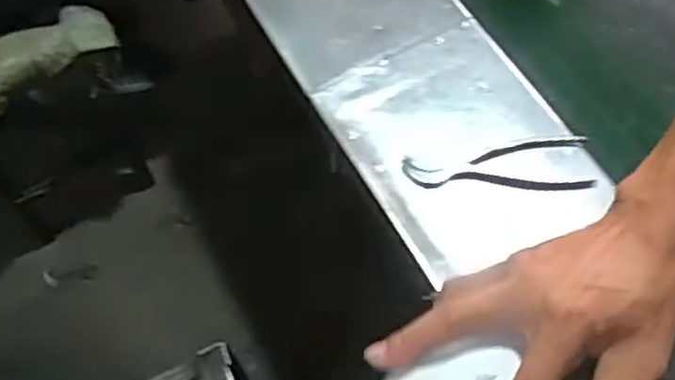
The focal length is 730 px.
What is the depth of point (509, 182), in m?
0.761
